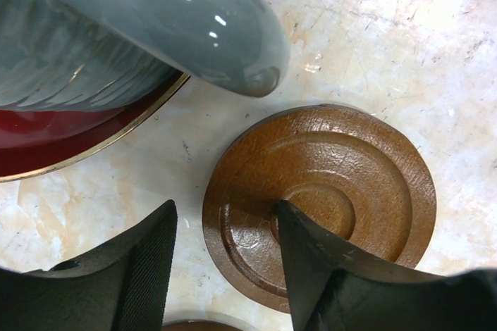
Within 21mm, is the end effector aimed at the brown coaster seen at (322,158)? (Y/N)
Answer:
N
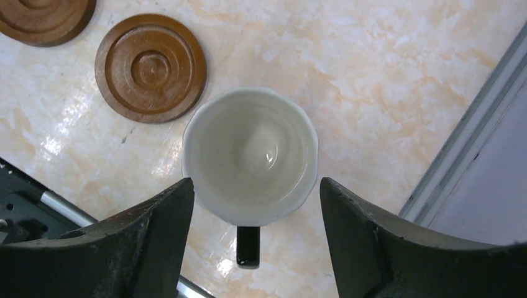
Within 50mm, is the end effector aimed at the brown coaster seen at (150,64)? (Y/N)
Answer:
N
